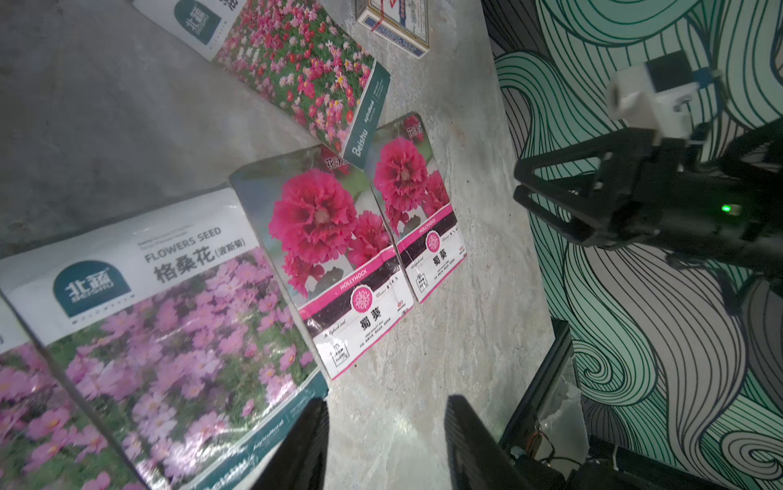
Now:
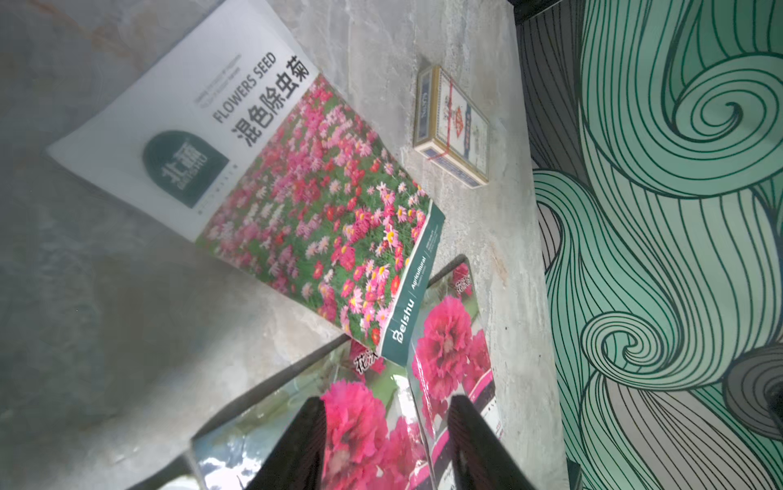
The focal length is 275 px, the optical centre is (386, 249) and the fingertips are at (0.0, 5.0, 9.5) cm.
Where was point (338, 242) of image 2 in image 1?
[300, 78]
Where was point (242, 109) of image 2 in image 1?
out of view
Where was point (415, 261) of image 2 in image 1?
[365, 103]
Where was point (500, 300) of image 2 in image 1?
[459, 157]
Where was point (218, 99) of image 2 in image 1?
out of view
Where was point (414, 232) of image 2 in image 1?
[361, 81]
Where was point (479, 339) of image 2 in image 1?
[435, 178]
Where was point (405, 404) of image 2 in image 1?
[371, 203]
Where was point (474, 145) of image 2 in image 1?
[410, 15]
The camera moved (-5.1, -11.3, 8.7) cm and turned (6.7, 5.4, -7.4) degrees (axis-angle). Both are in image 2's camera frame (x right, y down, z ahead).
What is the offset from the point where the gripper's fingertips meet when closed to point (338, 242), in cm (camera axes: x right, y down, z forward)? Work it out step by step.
Same point in image 1: (300, 78)
Lens distortion: small, but non-square pixels can throw off triangulation
Estimated depth ≈ 15.1 cm
Right of the camera = (x - centre x) * depth / focal length = (338 - 386) * 15.1 / 275 = -2.6 cm
Down from the camera = (y - centre y) * depth / focal length = (242 - 249) * 15.1 / 275 = -0.4 cm
Offset = (right, down, depth) - fingertips = (-2.6, -0.4, 15.1) - (0.0, 5.0, 9.5) = (-2.6, -5.4, 5.6) cm
Between the fingers? no
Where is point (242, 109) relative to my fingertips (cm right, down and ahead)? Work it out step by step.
Same point in image 1: out of view, so can't triangulate
Estimated depth ≈ 12.3 cm
Right of the camera ≈ -6.5 cm
Down from the camera ≈ -5.9 cm
Offset = (right, down, depth) - fingertips = (-6.5, -5.9, 12.3) - (0.0, 5.0, 9.5) = (-6.5, -10.9, 2.8) cm
Between the fingers? no
